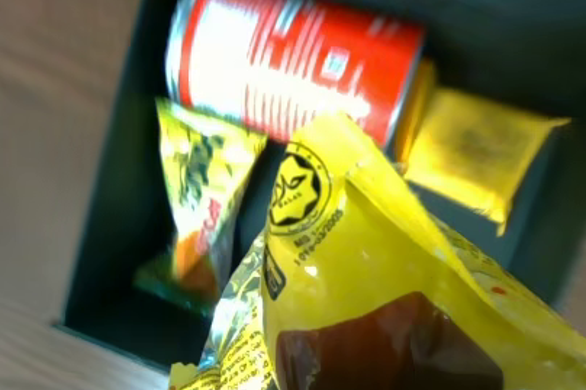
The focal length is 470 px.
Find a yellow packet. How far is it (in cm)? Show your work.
Pixel: (482, 137)
Edges: (425, 114), (524, 172)
Size in pixels = √((524 − 425)² + (172 − 114)²) = 115 px
True size ≈ 5.3 cm
Depth = focal length × true size ÷ size in pixels = 470 × 5.3 ÷ 115 = 21.7 cm
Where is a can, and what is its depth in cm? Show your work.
Pixel: (282, 57)
Edges: (171, 36), (406, 98)
Size in pixels = √((406 − 171)² + (98 − 36)²) = 243 px
True size ≈ 10.1 cm
Depth = focal length × true size ÷ size in pixels = 470 × 10.1 ÷ 243 = 19.5 cm
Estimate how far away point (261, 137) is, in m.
0.220
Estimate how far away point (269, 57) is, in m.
0.190
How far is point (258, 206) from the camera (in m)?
0.268
